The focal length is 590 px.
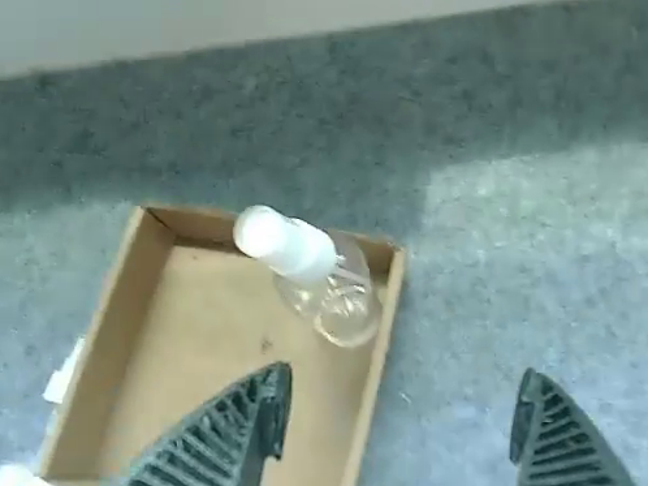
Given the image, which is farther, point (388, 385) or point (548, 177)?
point (548, 177)

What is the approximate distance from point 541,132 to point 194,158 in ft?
0.712

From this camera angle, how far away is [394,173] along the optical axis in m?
0.357

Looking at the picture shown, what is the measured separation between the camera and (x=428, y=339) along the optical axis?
0.318 m

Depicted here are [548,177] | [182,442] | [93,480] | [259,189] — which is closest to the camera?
[182,442]

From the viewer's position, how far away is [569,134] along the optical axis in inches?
13.61

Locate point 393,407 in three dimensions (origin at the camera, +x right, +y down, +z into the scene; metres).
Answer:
(0.037, 0.088, 0.309)

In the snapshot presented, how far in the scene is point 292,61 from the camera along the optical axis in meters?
0.400

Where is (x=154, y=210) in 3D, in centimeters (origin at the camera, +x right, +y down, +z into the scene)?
(-9.5, -1.8, 33.5)

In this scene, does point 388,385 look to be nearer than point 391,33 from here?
Yes

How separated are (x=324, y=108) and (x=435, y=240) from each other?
0.115 meters

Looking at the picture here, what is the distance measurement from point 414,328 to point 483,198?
0.087m

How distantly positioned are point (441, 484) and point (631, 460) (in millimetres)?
94

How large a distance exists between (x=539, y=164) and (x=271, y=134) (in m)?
0.167

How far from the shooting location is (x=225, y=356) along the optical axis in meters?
0.332

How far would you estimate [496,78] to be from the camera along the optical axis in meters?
0.368

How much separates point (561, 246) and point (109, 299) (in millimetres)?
247

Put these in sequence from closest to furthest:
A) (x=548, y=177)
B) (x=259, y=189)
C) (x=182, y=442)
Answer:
1. (x=182, y=442)
2. (x=548, y=177)
3. (x=259, y=189)

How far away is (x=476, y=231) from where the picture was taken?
335 mm

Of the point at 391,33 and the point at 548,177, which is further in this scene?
the point at 391,33

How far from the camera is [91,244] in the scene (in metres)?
0.376

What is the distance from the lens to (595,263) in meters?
0.317

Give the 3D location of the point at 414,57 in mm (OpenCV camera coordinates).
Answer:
(59, -119, 384)
